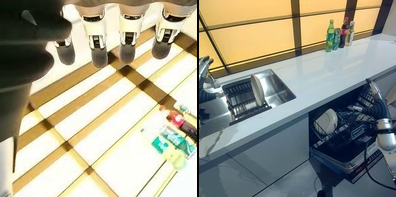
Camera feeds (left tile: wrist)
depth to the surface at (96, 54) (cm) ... 18.5
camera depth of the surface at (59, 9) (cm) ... 8.6
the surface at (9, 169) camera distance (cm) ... 12.6
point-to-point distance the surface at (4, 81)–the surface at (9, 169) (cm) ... 7.7
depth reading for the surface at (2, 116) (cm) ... 9.2
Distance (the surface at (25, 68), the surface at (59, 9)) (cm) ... 2.9
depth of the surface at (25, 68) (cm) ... 7.5
